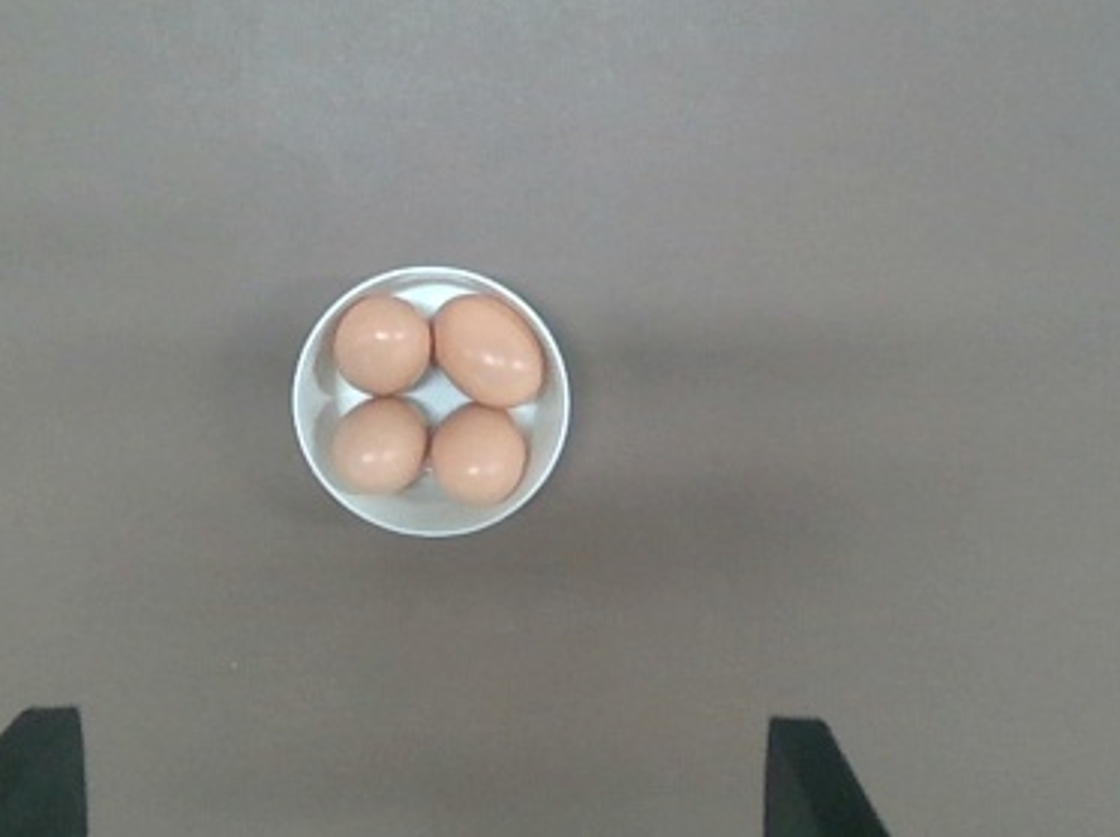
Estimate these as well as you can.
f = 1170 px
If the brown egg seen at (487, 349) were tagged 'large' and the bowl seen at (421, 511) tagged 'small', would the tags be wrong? Yes.
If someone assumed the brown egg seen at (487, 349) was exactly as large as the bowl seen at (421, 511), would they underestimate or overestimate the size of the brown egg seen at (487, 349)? Overestimate.
